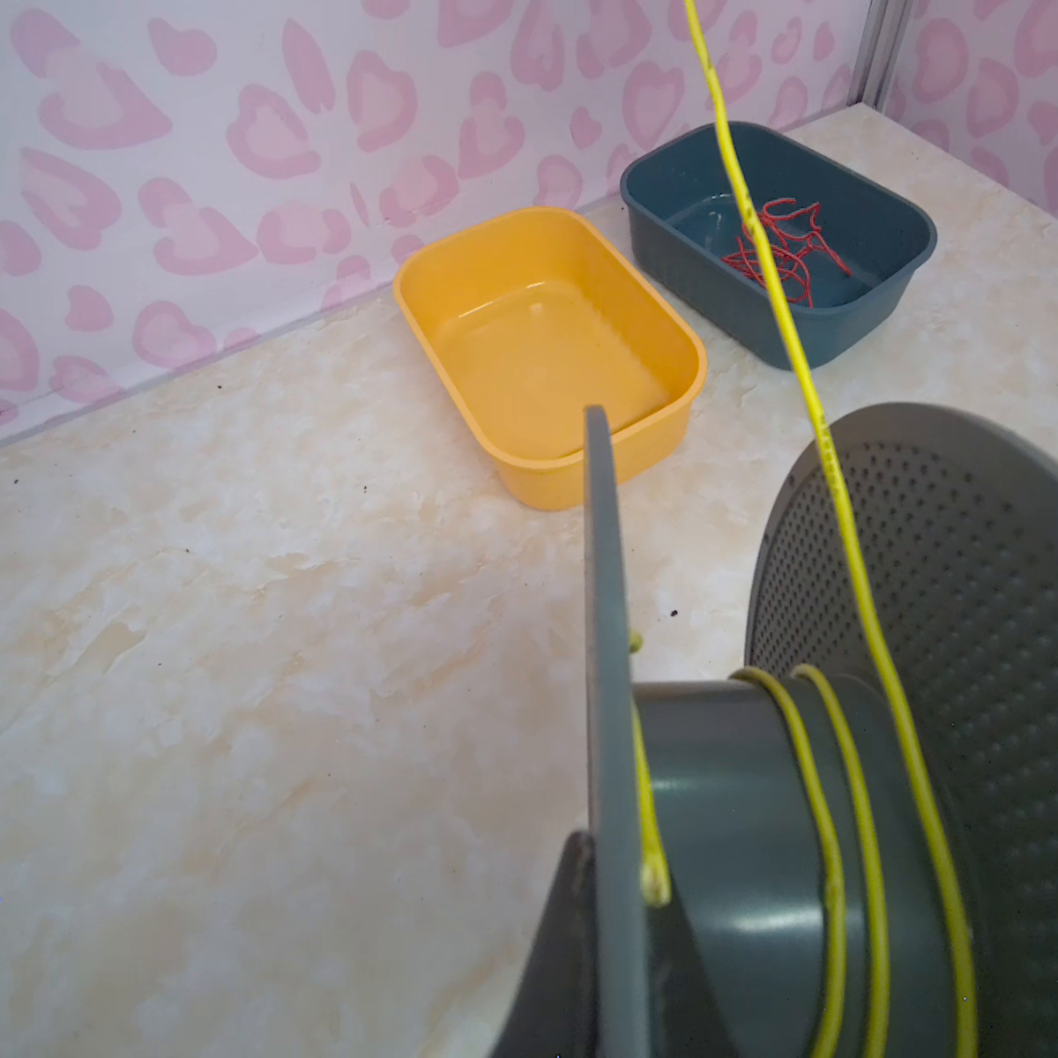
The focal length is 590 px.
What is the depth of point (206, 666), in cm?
37.0
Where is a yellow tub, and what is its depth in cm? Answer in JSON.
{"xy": [547, 332], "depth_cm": 50.4}
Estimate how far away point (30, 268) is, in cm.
43.7
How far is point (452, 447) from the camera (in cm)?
45.0
